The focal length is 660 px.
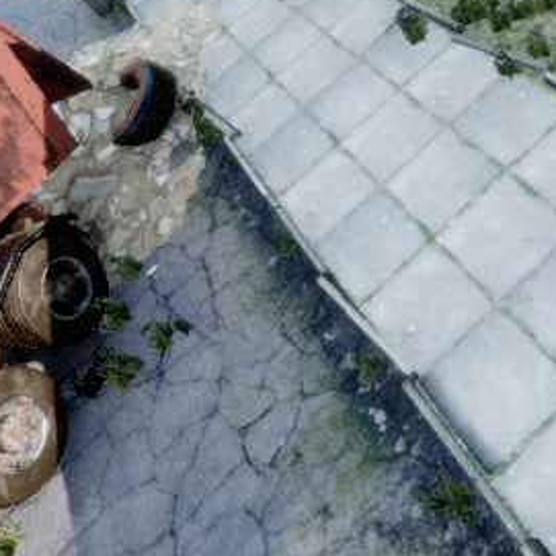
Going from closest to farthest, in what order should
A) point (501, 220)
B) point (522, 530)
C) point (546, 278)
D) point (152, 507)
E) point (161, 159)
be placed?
point (522, 530), point (546, 278), point (501, 220), point (152, 507), point (161, 159)

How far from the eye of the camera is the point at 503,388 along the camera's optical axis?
5377 mm

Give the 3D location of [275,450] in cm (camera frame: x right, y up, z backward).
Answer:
(4, -145, -636)

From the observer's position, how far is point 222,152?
8.86 meters

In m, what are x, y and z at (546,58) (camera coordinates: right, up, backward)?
(2.94, 2.38, -6.55)

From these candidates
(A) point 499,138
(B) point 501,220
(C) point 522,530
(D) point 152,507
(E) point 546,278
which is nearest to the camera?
(C) point 522,530

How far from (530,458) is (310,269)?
2919mm

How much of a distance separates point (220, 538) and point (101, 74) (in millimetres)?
6839

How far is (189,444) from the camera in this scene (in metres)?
7.00

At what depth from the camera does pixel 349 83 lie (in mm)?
8158

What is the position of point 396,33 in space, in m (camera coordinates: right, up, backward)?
(1.56, 3.21, -8.10)

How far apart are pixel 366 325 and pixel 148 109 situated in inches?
193

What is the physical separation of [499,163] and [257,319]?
297 centimetres

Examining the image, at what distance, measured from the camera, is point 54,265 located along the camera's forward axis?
8.24 m

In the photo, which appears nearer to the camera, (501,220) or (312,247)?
(501,220)

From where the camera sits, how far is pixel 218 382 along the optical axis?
7.15 m

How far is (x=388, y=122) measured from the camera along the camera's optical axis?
7458mm

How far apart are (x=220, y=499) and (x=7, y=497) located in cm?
217

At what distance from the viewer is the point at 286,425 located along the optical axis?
642cm

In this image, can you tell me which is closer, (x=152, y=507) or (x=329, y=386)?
(x=329, y=386)

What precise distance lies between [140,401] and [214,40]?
580 cm

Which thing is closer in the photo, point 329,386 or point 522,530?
point 522,530

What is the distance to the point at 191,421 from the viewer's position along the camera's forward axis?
7.11 metres
